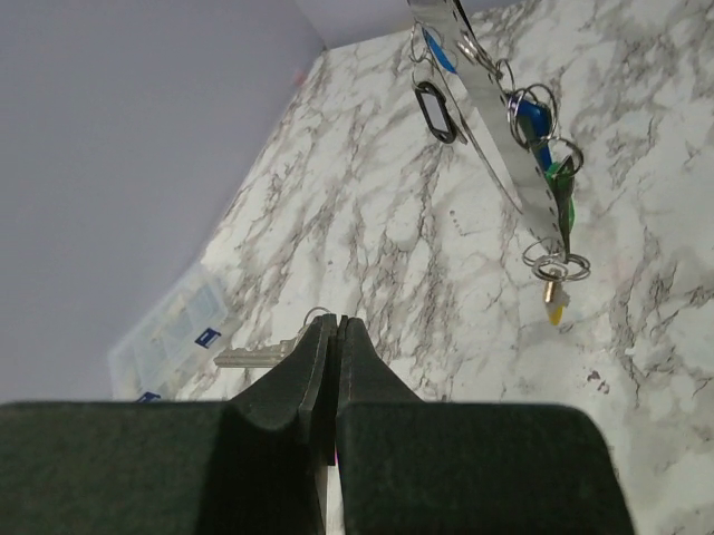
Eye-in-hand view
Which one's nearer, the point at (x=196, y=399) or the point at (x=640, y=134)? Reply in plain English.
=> The point at (x=640, y=134), by the look of it.
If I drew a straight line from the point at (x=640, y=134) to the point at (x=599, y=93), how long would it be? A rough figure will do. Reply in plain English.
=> That's roughly 8cm.
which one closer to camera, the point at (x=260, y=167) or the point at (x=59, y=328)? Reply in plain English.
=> The point at (x=59, y=328) is closer.
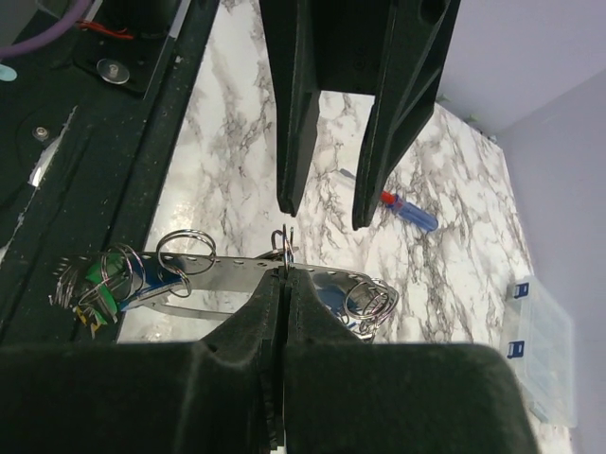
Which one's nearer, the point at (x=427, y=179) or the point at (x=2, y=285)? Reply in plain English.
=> The point at (x=2, y=285), by the look of it.
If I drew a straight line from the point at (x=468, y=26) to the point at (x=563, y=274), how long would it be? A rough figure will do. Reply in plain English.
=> That's roughly 51cm.
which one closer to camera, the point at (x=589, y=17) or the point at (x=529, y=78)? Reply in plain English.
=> The point at (x=589, y=17) is closer.
